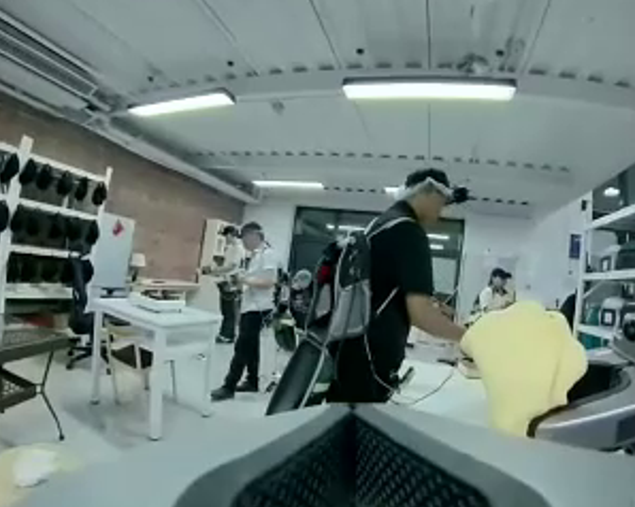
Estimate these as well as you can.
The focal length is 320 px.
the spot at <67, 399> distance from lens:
2038 millimeters
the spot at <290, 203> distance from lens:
5838 millimeters
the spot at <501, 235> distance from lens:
5056 millimeters
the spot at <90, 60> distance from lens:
2612 millimeters
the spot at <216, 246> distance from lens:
5683 millimeters
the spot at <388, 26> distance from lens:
1945 millimeters
